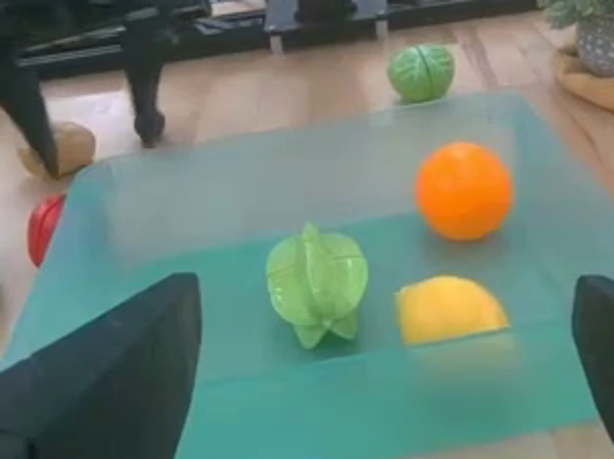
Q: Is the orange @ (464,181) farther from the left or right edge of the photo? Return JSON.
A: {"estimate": "left"}
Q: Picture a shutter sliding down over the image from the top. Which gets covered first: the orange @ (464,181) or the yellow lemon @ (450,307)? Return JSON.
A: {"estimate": "the orange"}
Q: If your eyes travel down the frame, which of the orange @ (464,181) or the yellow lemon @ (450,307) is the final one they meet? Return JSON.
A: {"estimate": "the yellow lemon"}
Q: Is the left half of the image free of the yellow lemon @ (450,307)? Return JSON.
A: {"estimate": "yes"}
